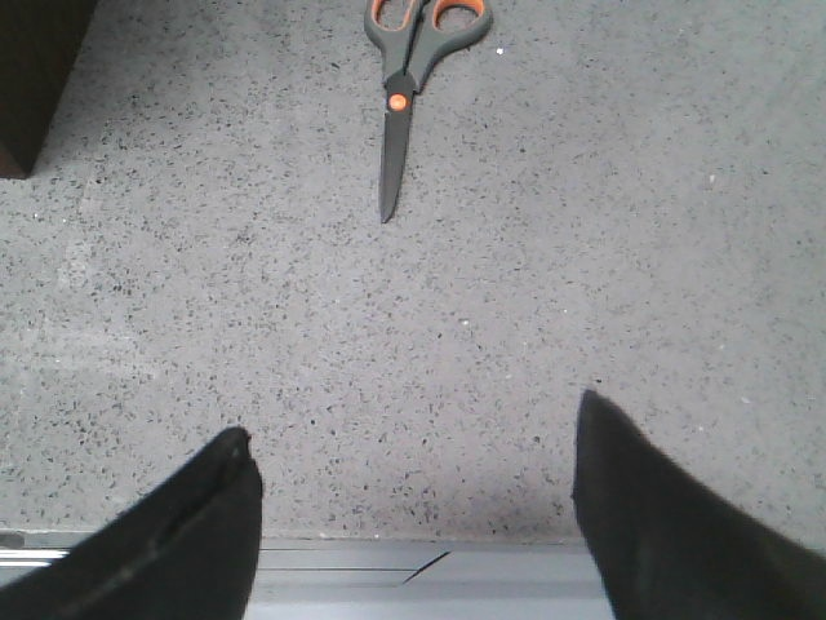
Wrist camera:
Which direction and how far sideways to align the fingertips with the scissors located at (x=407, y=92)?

Left by 6 millimetres.

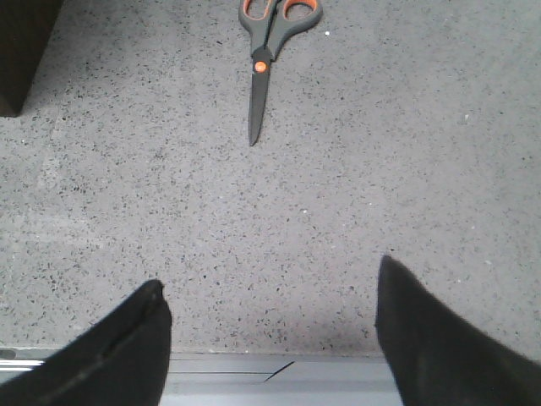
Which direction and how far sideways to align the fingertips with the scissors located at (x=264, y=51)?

Left by 9 millimetres.

